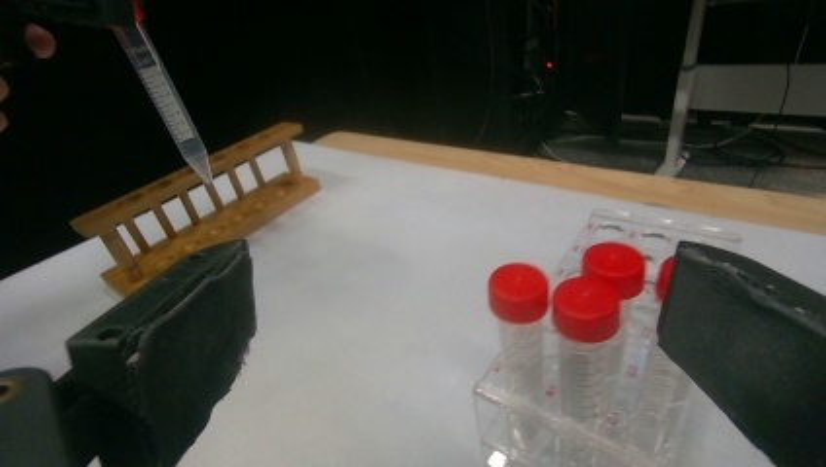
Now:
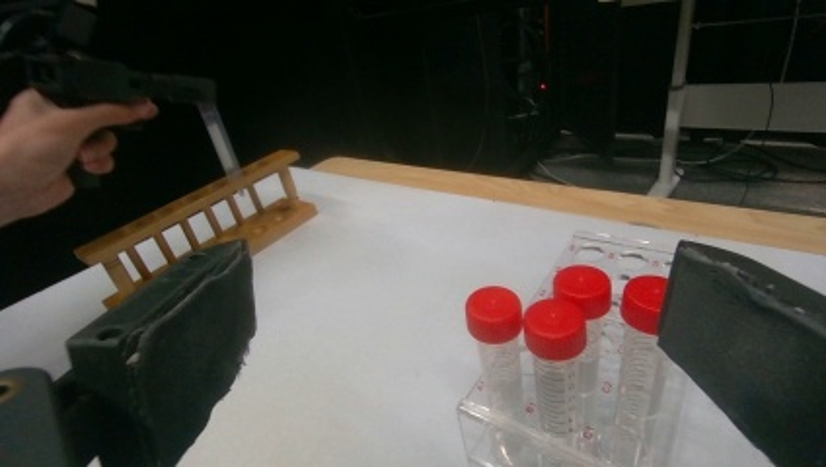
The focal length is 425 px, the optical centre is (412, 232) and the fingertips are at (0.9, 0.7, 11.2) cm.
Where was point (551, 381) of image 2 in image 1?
[578, 363]
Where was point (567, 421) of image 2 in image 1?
[592, 405]
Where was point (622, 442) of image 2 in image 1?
[645, 428]
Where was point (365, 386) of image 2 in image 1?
[371, 366]
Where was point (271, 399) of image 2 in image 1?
[275, 382]
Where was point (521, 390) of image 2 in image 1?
[541, 372]
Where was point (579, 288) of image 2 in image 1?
[611, 267]
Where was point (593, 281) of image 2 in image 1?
[625, 258]
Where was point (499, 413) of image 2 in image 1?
[517, 396]
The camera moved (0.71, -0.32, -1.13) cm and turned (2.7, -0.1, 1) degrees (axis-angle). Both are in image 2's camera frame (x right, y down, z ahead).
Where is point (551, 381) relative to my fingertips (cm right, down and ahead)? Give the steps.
Same point in image 1: (578, 363)
Lens distortion: small
Corrected for the turn = (578, 363) rotated by (-2.7, 0.1, -1) degrees = (584, 382)
Shift in x = 584 - 551 = 33 px
Pixels from centre = 584 - 412 = 172 px
Depth = (focal length × move right - pixels from centre × move ahead) / shift = (425 × 0.71 - 172 × (-1.13)) / 33 = (301.75 - (-194.36)) / 33 = 496.11 / 33 = 15.0 cm
Right of the camera = (x - centre x) × depth / focal length = (551 - 412) × 15.0 / 425 = 4.9 cm
Down from the camera = (y - centre y) × depth / focal length = (381 - 232) × 15.0 / 425 = 5.3 cm
Offset = (right, down, depth) - fingertips = (4.9, 5.3, 15.0) - (0.9, 0.7, 11.2) = (4.0, 4.6, 3.8) cm
Between the fingers? no
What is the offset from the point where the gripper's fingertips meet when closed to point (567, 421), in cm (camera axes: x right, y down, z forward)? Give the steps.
Same point in image 1: (592, 405)
Lens distortion: small
Corrected for the turn = (592, 405) rotated by (-2.7, 0.1, -1) degrees = (600, 426)
Shift in x = 600 - 567 = 33 px
Pixels from centre = 600 - 412 = 188 px
Depth = (focal length × move right - pixels from centre × move ahead) / shift = (425 × 0.71 - 188 × (-1.13)) / 33 = (301.75 - (-212.44)) / 33 = 514.19 / 33 = 15.6 cm
Right of the camera = (x - centre x) × depth / focal length = (567 - 412) × 15.6 / 425 = 5.7 cm
Down from the camera = (y - centre y) × depth / focal length = (421 - 232) × 15.6 / 425 = 6.9 cm
Offset = (right, down, depth) - fingertips = (5.7, 6.9, 15.6) - (0.9, 0.7, 11.2) = (4.8, 6.2, 4.4) cm
Between the fingers? no
